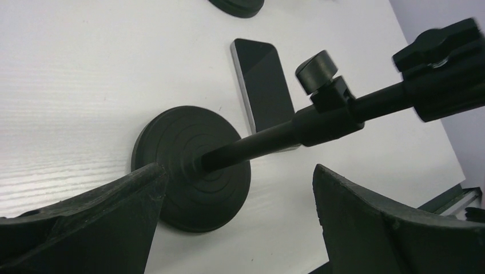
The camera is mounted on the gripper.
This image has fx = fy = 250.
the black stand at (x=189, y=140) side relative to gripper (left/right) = Left.
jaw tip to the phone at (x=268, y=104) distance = 16.4 centimeters.
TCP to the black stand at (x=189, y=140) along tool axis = 5.2 centimeters.
